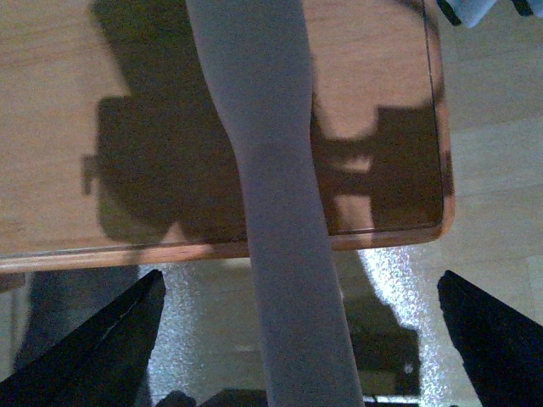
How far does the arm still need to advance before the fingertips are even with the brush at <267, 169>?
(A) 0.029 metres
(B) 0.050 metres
(A)

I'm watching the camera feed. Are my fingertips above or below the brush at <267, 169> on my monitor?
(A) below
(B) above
(A)

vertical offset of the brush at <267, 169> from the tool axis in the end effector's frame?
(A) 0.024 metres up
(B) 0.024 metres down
(A)

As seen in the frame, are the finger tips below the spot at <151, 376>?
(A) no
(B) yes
(A)

